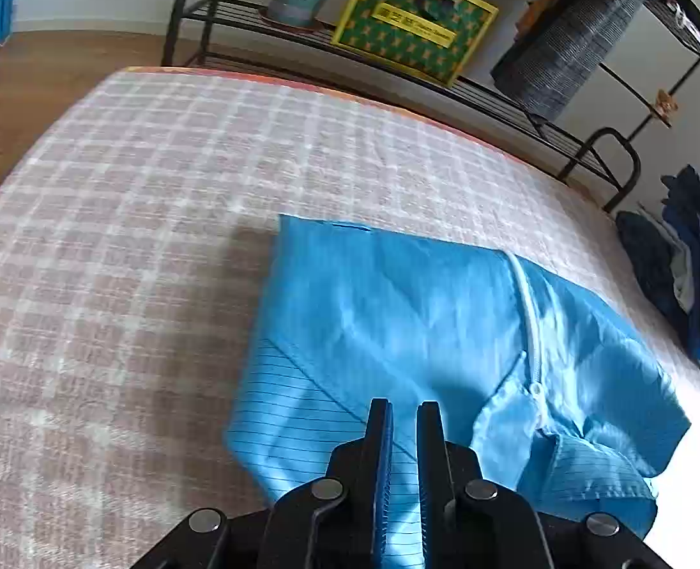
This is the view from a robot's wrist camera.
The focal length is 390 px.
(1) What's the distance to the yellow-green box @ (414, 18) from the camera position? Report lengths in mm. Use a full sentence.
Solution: Measured from the camera, the yellow-green box @ (414, 18) is 811 mm away.
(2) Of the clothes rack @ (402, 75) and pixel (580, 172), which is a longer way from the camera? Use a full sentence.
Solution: Of the clothes rack @ (402, 75) and pixel (580, 172), the more remote from the camera is pixel (580, 172).
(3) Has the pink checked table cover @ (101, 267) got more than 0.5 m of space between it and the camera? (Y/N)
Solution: N
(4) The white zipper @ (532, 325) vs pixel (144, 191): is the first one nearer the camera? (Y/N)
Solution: Y
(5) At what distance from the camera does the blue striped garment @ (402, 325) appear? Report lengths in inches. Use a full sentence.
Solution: Relative to the camera, the blue striped garment @ (402, 325) sits at a depth of 9.7 in.
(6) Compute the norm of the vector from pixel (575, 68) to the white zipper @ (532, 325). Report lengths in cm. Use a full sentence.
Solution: The distance from pixel (575, 68) to the white zipper @ (532, 325) is 90.4 cm.
